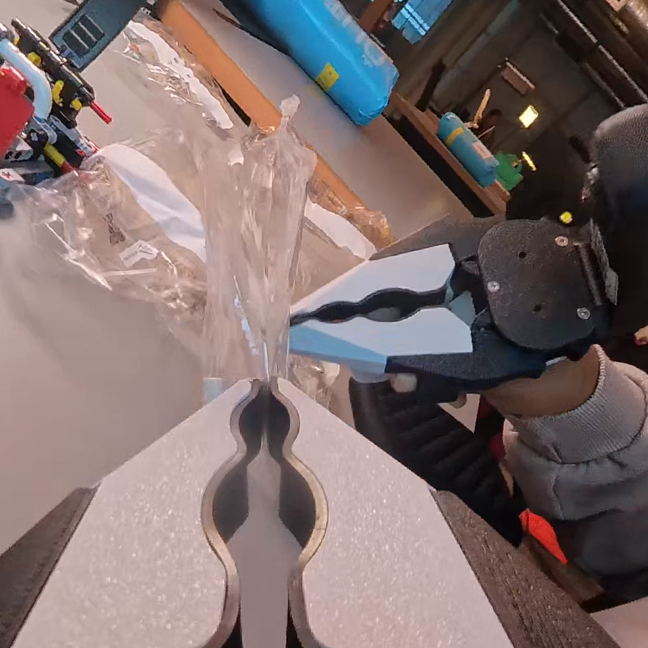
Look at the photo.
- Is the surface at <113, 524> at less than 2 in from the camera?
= Nope.
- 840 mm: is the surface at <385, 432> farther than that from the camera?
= Nope.
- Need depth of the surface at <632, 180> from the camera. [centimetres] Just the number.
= 22.8
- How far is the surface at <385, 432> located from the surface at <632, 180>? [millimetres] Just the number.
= 222
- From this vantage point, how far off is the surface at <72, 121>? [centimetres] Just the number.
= 36.6
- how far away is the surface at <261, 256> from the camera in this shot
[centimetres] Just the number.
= 14.5
